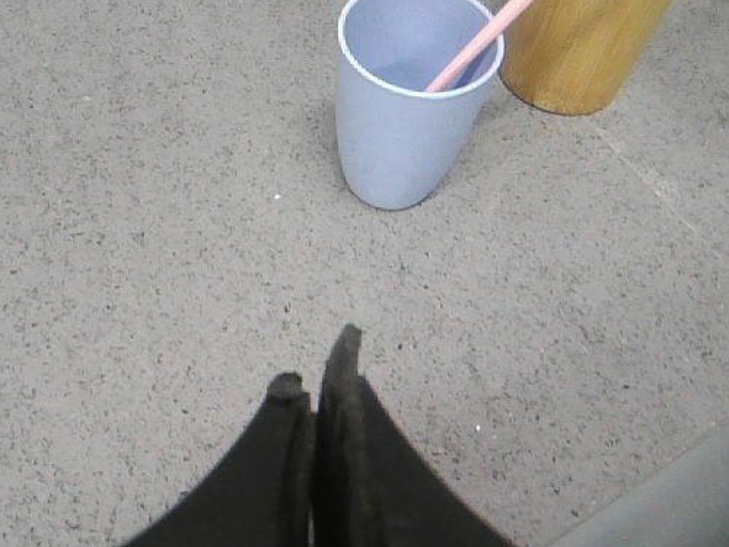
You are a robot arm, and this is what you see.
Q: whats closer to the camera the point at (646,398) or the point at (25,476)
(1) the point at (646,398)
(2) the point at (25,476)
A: 2
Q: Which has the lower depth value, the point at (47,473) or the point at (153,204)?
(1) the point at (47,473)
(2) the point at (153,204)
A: 1
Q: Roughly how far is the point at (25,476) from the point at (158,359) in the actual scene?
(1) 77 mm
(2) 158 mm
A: 1
